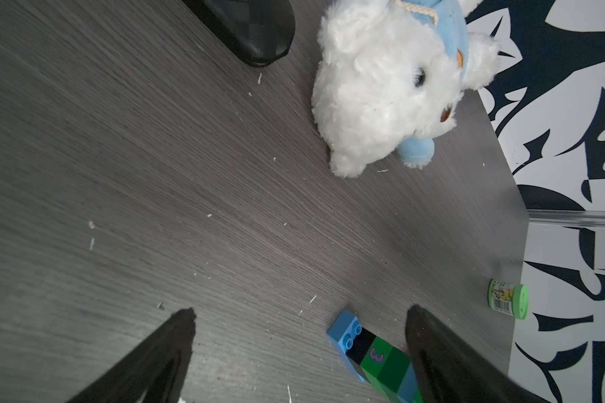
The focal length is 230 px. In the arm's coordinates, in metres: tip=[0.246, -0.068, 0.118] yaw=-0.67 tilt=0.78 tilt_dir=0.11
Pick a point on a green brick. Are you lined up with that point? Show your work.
Green brick: at (396, 364)
Where the gripper would land if lowered vertically: (222, 268)
Error right in the picture ≈ 0.131 m
Error up in the picture ≈ -0.083 m
Picture right, in the arm's axes = (cos(yaw), sin(yaw)) = (cos(-0.67), sin(-0.67)) = (0.784, -0.621)
Picture up, in the arm's axes = (-sin(yaw), cos(yaw)) = (0.621, 0.784)
Move = error right * picture right + error up * picture up = 0.131 * (0.784, -0.621) + (-0.083) * (0.621, 0.784) = (0.051, -0.146) m
Goal = tip + move = (0.246, -0.068) + (0.051, -0.146) = (0.297, -0.214) m
Distance to move = sqrt(0.051^2 + (-0.146)^2) = 0.155 m
Lined up (within 0.02 m)? 0.155 >= 0.02, so no
